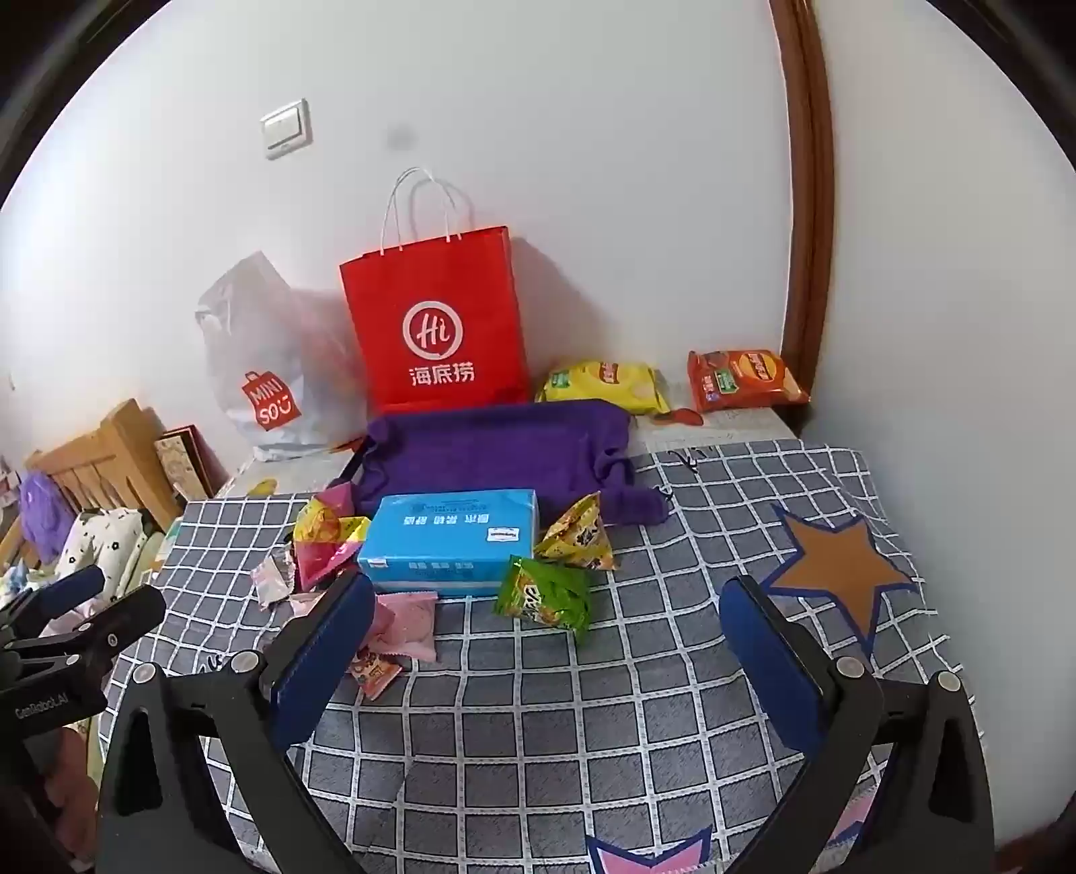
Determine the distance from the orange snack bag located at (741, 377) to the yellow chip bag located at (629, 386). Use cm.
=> Around 18cm.
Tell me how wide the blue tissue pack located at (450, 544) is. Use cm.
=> Around 10cm.
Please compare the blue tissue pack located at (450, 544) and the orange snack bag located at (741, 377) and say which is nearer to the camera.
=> The blue tissue pack.
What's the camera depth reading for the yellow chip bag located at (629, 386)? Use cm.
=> Around 59cm.
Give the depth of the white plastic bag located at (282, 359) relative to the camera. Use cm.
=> Around 48cm.
